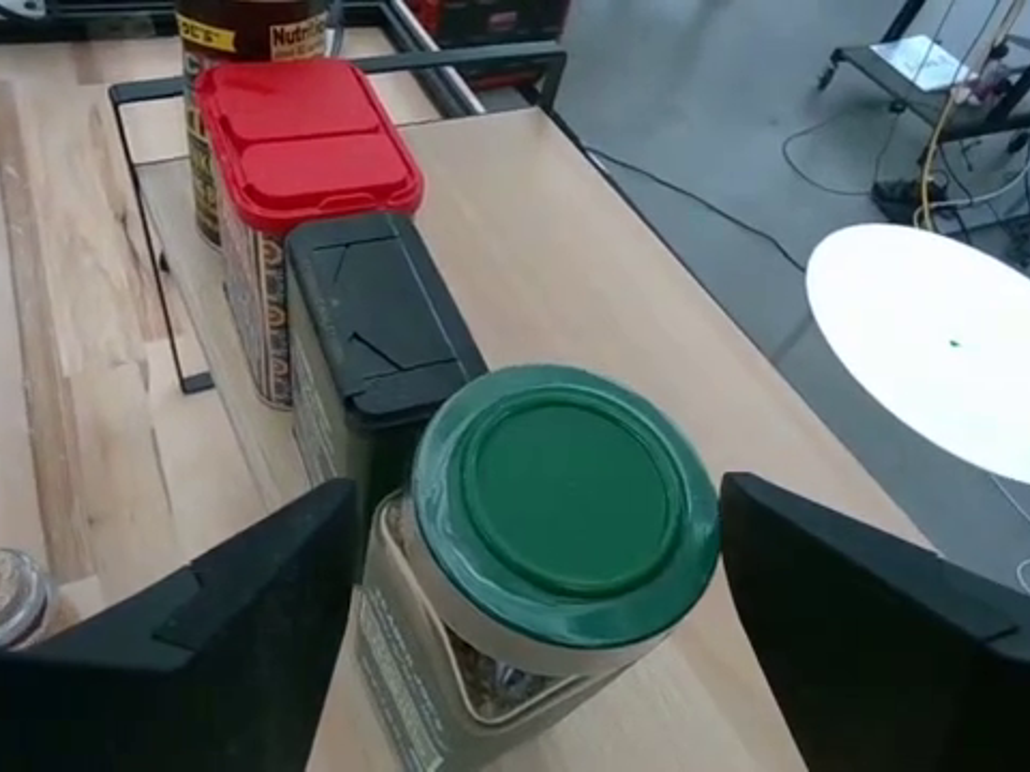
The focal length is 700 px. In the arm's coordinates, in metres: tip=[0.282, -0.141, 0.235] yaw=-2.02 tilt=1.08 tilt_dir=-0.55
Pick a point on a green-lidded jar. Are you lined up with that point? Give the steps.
Green-lidded jar: pixel (561, 545)
Where the gripper would land, going straight down: (546, 508)
Offset right in the picture ≈ -0.002 m
Offset up in the picture ≈ -0.012 m
Picture right, in the arm's axes = (cos(yaw), sin(yaw)) = (cos(-2.02), sin(-2.02)) = (-0.434, -0.901)
Picture up, in the arm's axes = (-sin(yaw), cos(yaw)) = (0.901, -0.434)
Move = offset right * picture right + offset up * picture up = -0.002 * (-0.434, -0.901) + (-0.012) * (0.901, -0.434) = (-0.010, 0.007) m
New position = tip + move = (0.282, -0.141) + (-0.010, 0.007) = (0.272, -0.134) m
Distance to move = sqrt((-0.010)^2 + 0.007^2) = 0.012 m
Lined up (within 0.02 m)? 0.012 < 0.02, so yes
